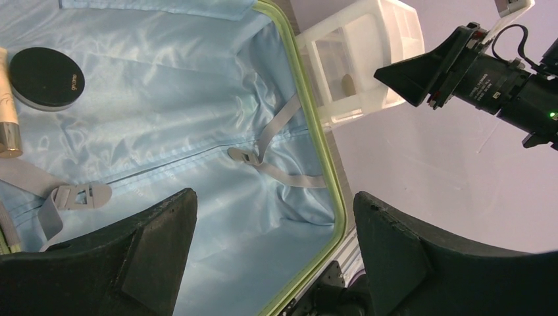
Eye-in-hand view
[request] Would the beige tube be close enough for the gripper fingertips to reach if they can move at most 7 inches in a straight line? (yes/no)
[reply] No.
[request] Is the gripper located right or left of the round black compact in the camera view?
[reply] right
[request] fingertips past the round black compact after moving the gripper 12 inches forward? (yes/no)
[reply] Yes.
